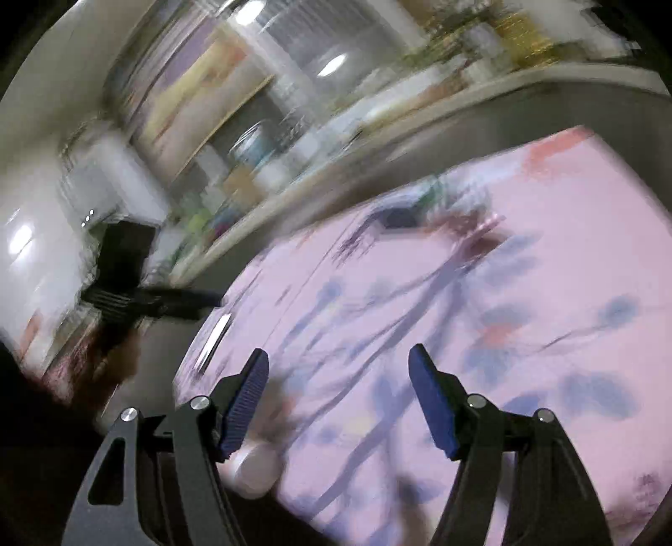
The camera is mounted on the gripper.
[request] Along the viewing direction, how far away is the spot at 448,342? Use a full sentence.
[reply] Looking through the camera, the spot at 448,342 is about 8.1 in away.
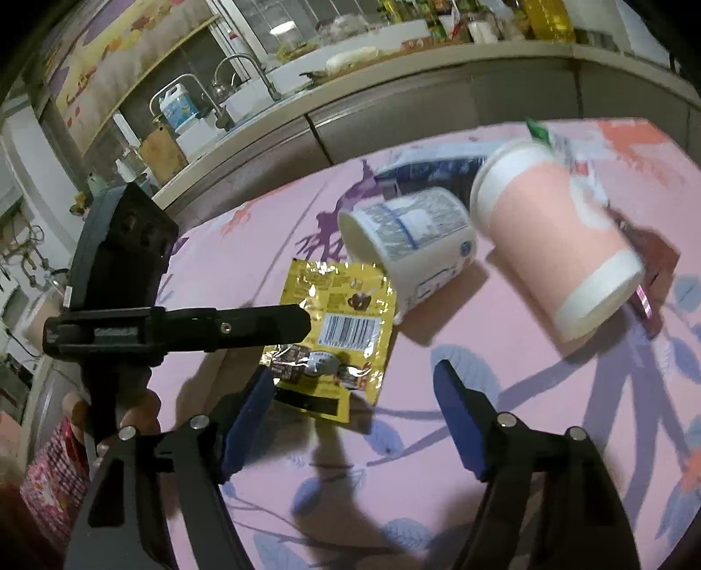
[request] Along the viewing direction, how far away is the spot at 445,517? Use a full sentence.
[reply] Looking through the camera, the spot at 445,517 is about 3.3 in away.
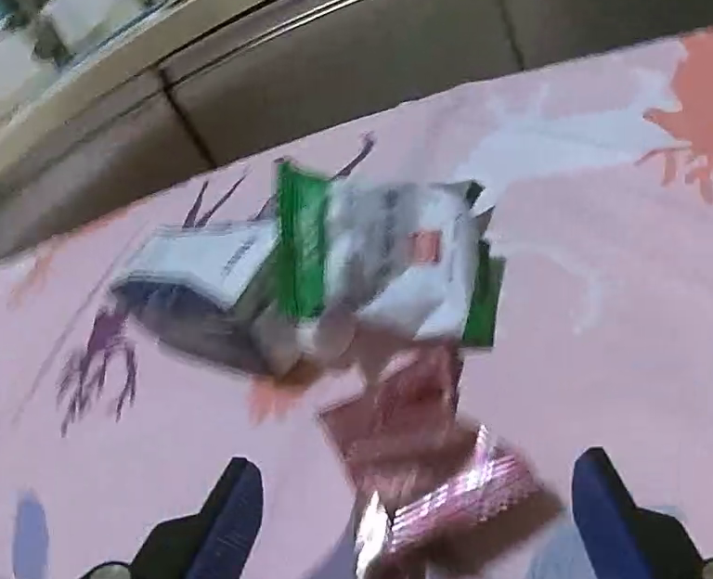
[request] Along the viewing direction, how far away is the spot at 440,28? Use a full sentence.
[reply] Looking through the camera, the spot at 440,28 is about 23.4 in away.
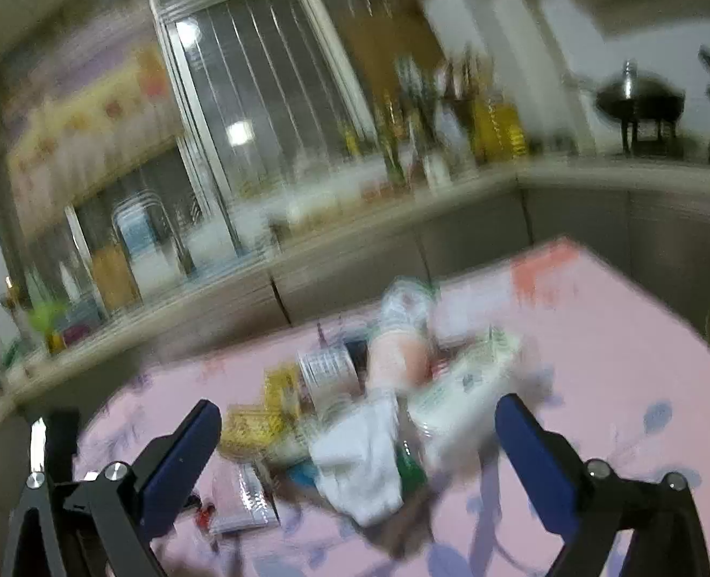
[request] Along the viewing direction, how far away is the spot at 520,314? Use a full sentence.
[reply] Looking through the camera, the spot at 520,314 is about 15.7 in away.
